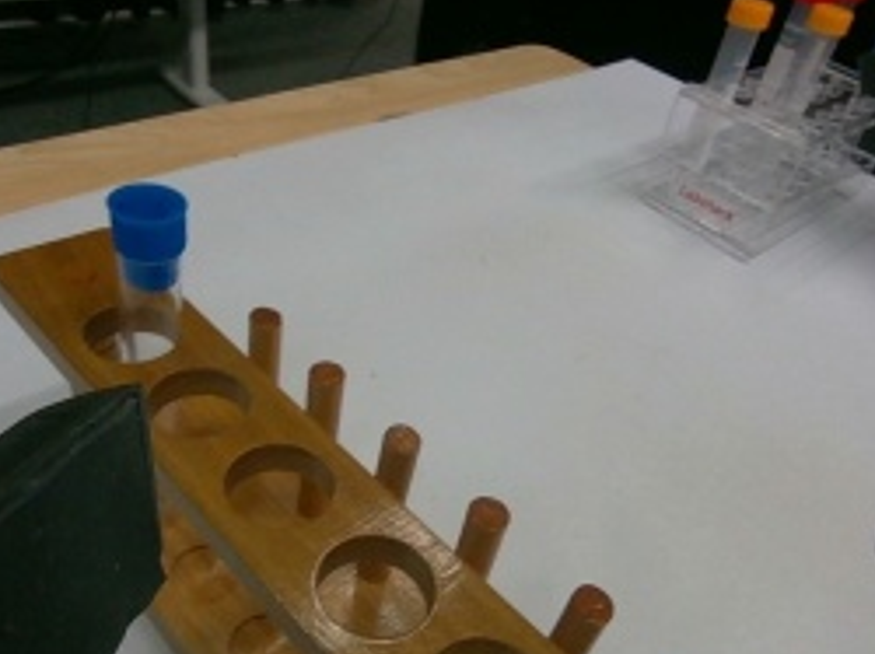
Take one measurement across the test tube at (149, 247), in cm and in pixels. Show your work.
Actual span ≈ 4.0 cm
Opposite edges: (145, 183), (157, 354)
Span in the image = √((157 - 145)² + (354 - 183)²) = 171 px
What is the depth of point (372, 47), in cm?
222.6
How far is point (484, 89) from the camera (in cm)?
61.1
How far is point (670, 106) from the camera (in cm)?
59.7
